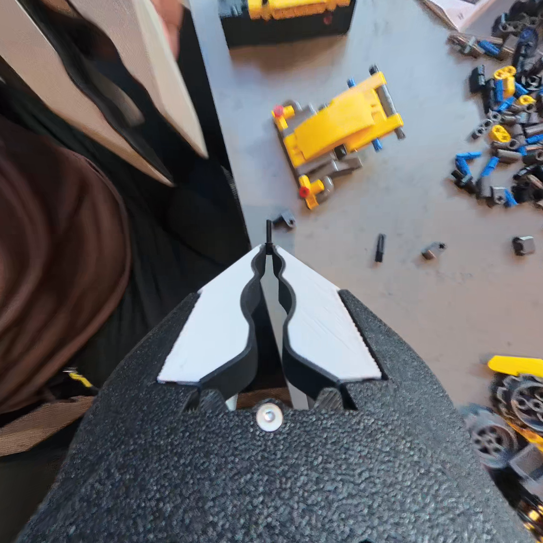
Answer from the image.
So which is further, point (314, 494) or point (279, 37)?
point (279, 37)
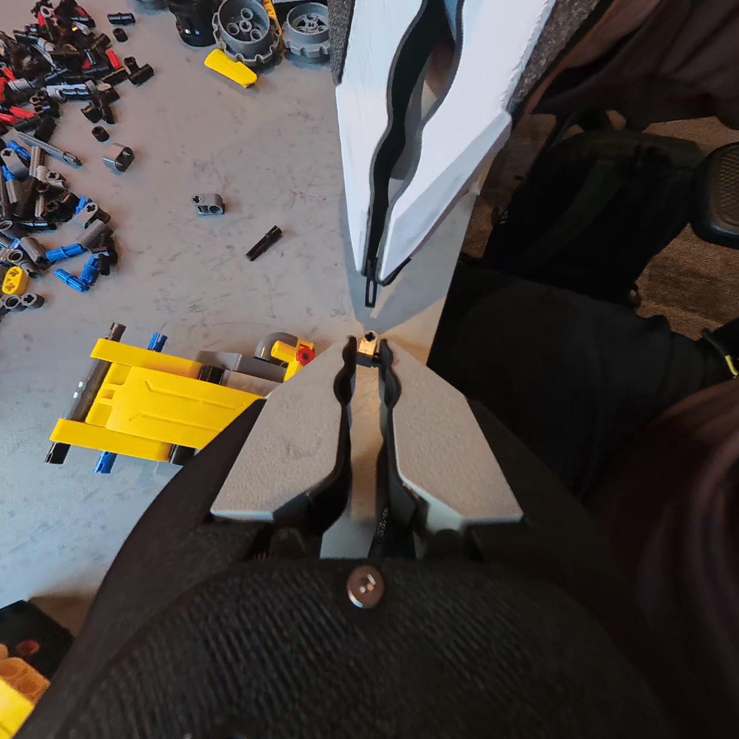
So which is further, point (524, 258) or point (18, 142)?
point (524, 258)
